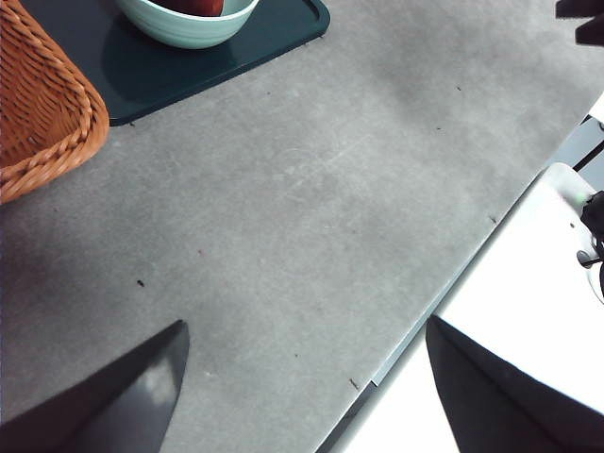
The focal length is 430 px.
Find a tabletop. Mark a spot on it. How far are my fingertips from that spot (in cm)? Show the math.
Where the fingertips would meet: at (312, 330), depth: about 12.3 cm
Tabletop: at (311, 209), depth: about 34.6 cm
Ahead = object depth - fingertip depth = 34.6 - 12.3 = 22.3 cm
Right of the fingertips: about 0.1 cm
Down from the fingertips: about -4.4 cm
Distance = sqrt(ahead^2 + right^2 + down^2) = sqrt(22.3^2 + 0.1^2 + (-4.4)^2) = 22.7 cm
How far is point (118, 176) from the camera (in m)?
0.299
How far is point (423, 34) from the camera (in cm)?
49.5
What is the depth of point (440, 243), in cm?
37.9
